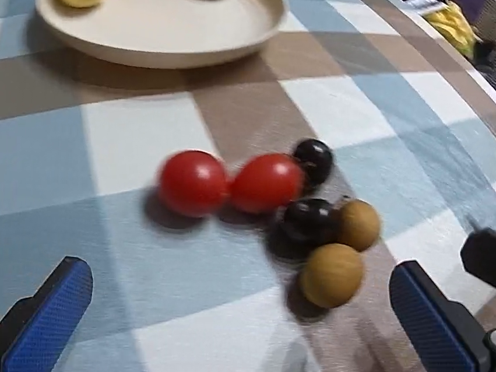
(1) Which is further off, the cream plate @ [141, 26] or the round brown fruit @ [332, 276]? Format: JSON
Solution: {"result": "cream plate"}
